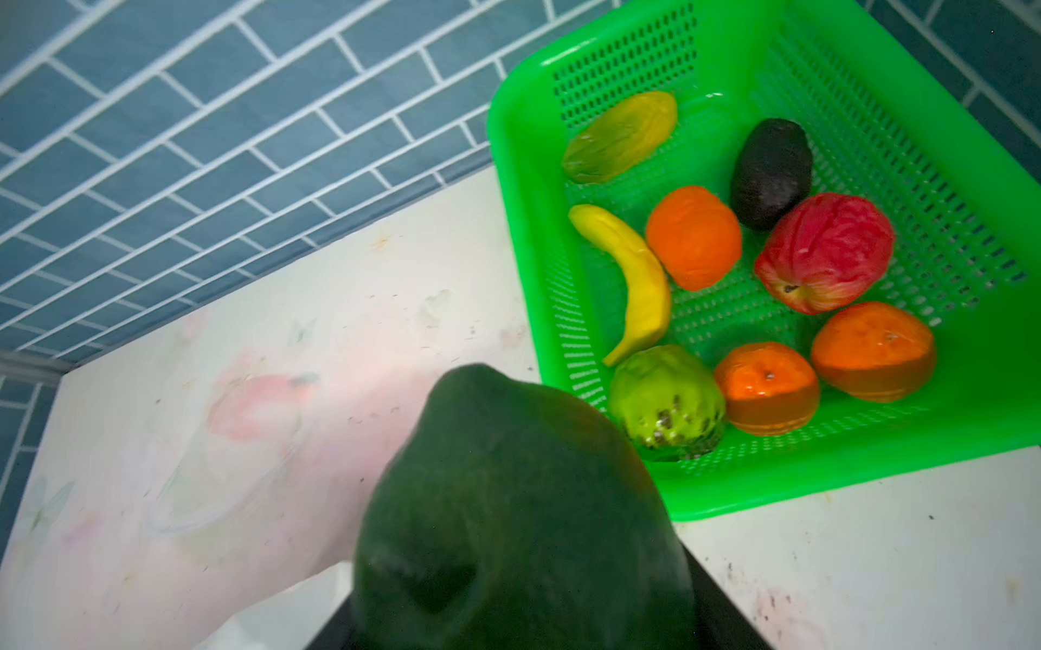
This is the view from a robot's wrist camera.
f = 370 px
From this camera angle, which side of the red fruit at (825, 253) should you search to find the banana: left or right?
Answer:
Left
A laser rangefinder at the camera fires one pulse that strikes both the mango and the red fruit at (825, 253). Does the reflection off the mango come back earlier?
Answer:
No
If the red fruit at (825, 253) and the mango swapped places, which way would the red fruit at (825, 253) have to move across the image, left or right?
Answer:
Left
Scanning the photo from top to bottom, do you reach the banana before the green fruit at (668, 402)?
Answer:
Yes
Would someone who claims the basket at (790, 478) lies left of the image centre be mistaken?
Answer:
Yes
